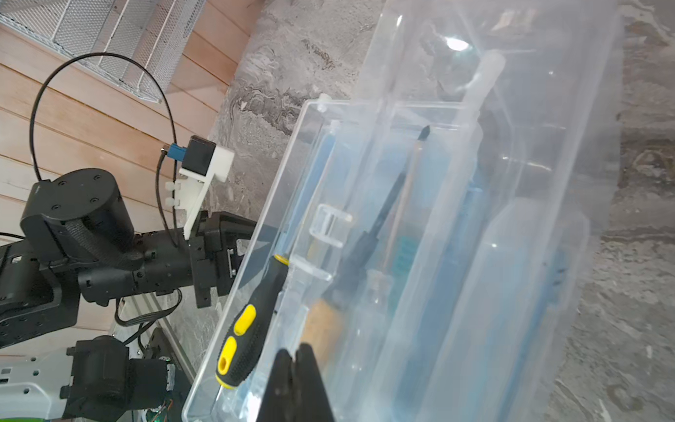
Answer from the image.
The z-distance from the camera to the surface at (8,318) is 0.242 m.
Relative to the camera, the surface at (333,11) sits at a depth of 0.513 m.
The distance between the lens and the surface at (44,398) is 0.351 m.
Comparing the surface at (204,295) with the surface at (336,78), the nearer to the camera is the surface at (204,295).
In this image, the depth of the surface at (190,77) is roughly 0.696 m.
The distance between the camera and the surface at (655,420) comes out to 0.216 m.
